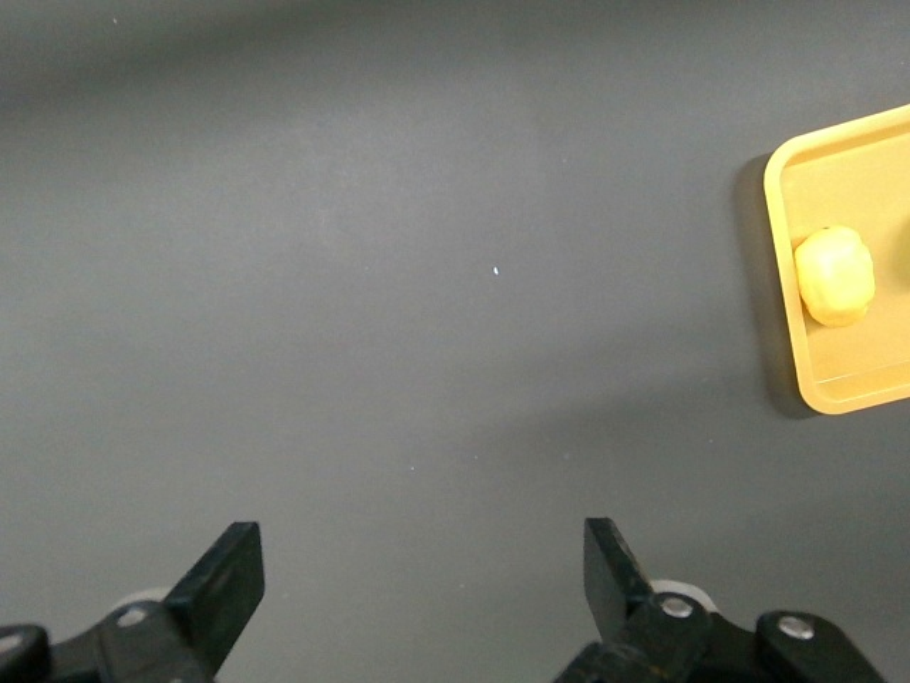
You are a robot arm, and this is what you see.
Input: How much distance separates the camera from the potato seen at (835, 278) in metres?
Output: About 0.479m.
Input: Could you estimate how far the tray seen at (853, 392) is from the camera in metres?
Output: About 0.530m.
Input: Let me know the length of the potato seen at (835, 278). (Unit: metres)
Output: About 0.091m.
